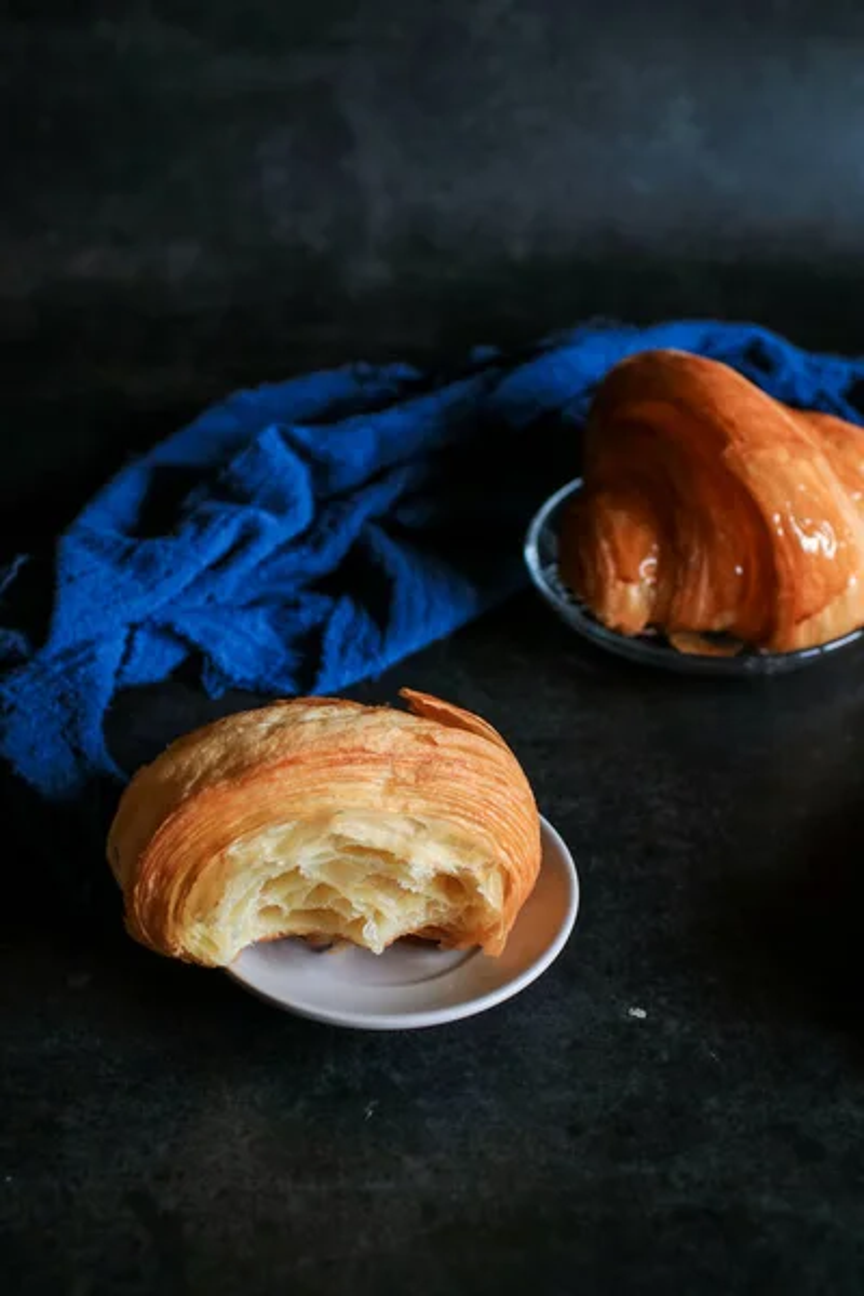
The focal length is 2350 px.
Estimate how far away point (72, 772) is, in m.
0.755
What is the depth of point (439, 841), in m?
0.647
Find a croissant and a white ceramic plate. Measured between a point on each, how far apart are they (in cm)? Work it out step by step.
Croissant: at (329, 832), depth ~ 63.3 cm
White ceramic plate: at (420, 966), depth ~ 66.9 cm
Gap in the image plane ~ 4.8 cm
Depth gap = 66.9 - 63.3 = 3.6 cm
Total distance = sqrt(gap in the image plane**2 + depth gap**2) = sqrt(4.8**2 + 3.6**2) = 6.0 cm
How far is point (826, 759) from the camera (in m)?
0.797
